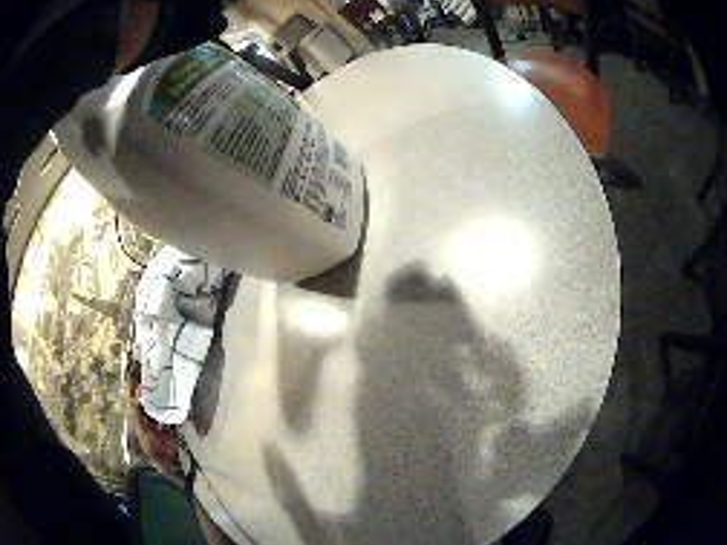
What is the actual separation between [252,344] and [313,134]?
162mm

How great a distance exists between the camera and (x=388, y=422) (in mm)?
85

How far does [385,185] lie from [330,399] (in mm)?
124

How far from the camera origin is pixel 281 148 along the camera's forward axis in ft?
0.275

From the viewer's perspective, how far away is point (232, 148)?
68 millimetres

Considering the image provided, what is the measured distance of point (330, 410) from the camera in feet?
0.339

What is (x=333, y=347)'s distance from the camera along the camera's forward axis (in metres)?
0.116

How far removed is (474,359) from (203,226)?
12.1 cm

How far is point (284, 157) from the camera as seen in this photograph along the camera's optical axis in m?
0.086

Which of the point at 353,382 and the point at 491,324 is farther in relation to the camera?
the point at 353,382

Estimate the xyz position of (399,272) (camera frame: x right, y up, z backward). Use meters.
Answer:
(0.017, 0.000, -0.103)

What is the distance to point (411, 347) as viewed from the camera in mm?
90

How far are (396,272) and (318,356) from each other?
6.6 cm

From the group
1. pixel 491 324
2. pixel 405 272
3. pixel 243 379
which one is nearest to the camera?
pixel 491 324

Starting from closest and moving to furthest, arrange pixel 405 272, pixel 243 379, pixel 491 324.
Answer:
pixel 491 324, pixel 405 272, pixel 243 379

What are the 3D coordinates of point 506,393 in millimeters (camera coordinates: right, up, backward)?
(50, -43, -63)

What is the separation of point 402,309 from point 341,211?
0.195 feet

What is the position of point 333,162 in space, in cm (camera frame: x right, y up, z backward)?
(-1.6, 6.0, -11.0)

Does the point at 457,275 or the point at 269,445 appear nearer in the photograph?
the point at 457,275

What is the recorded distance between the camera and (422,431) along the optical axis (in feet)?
0.246

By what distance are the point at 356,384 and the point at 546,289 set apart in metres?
0.091

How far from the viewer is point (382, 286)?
0.107m

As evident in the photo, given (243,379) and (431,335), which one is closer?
(431,335)
